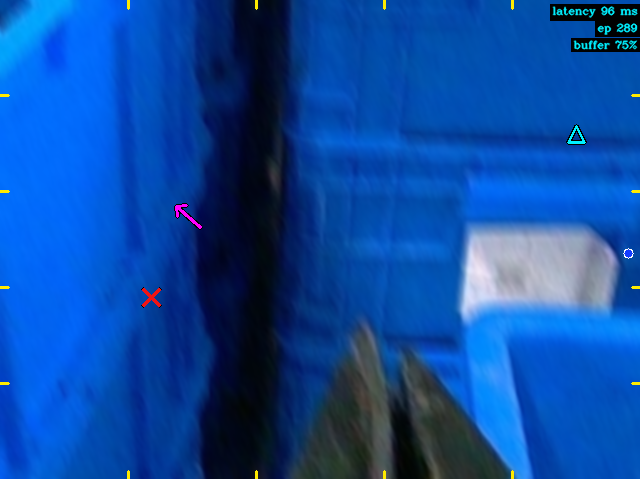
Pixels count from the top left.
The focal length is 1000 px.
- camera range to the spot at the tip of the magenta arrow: 516 millimeters
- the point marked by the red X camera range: 524 millimeters
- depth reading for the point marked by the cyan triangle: 587 millimeters
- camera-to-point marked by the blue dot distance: 633 millimeters
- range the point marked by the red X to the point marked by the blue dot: 301 millimeters
